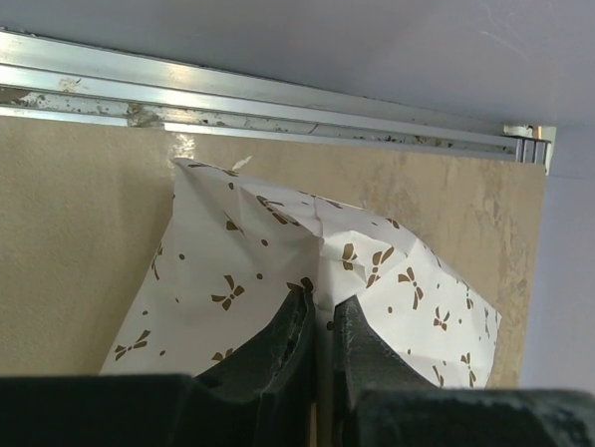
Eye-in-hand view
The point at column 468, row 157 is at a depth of 40.6 cm.
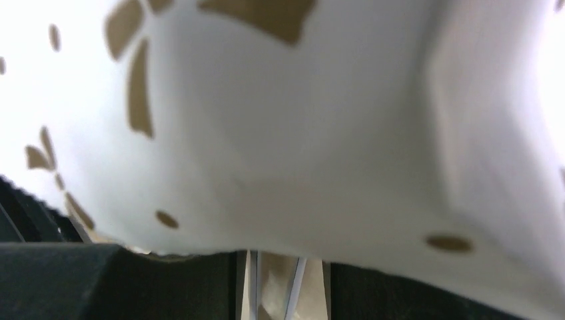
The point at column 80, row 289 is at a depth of 3.1 cm.
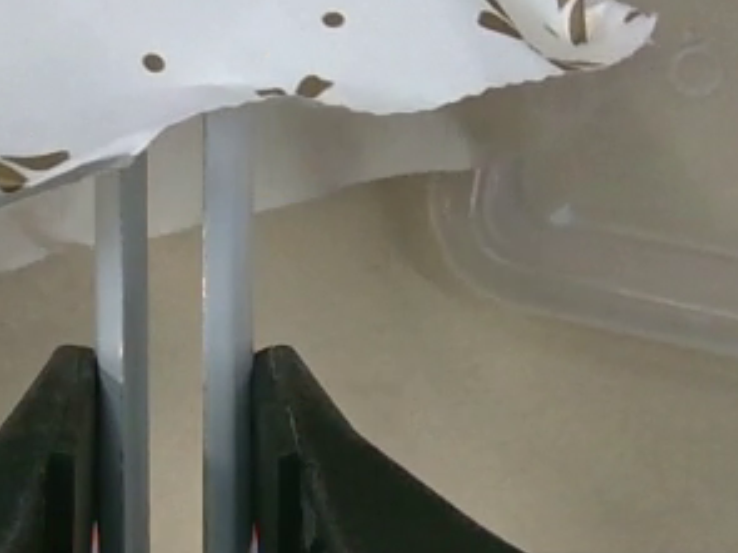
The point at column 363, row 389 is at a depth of 26.5 cm.
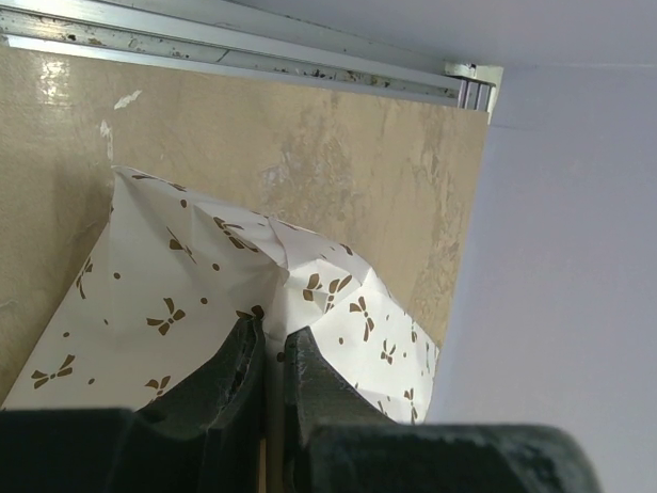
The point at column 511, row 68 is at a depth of 51.4 cm.
